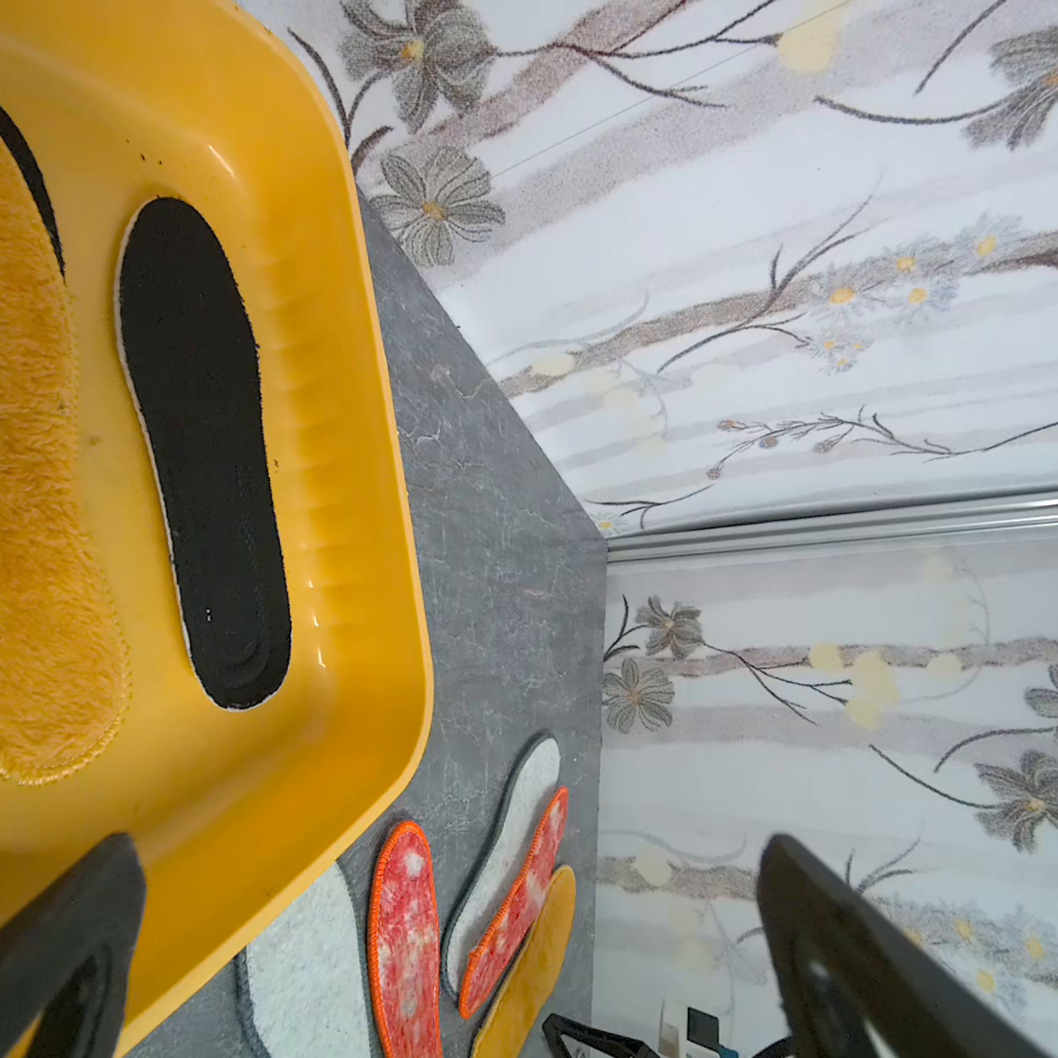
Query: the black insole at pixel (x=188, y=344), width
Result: approx. 5.7 cm
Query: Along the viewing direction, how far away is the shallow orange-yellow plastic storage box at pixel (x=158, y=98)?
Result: approx. 27.8 cm
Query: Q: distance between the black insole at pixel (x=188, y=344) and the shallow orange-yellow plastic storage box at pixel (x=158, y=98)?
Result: approx. 10.6 cm
